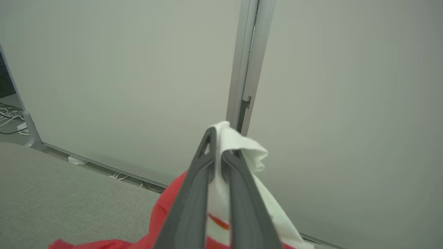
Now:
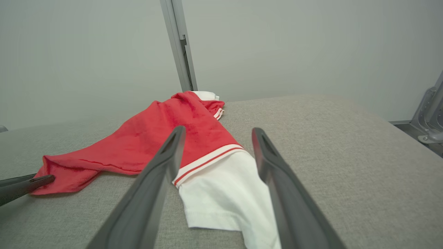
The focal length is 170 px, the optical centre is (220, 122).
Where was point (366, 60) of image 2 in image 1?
out of view
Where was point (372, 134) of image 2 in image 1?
out of view
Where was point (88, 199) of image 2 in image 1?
out of view
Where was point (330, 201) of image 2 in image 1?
out of view
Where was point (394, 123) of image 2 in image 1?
out of view
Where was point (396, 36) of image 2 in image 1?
out of view
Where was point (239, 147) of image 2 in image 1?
out of view
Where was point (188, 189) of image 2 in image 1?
out of view
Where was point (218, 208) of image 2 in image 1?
out of view
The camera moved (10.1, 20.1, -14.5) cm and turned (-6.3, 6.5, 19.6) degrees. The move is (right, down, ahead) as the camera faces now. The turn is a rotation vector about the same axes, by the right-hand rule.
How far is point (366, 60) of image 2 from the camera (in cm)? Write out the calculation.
Match in image 1: out of view, so can't triangulate
Estimated depth ≈ 60.4 cm
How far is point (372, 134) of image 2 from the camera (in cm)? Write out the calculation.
Match in image 1: out of view, so can't triangulate
Estimated depth ≈ 26.2 cm
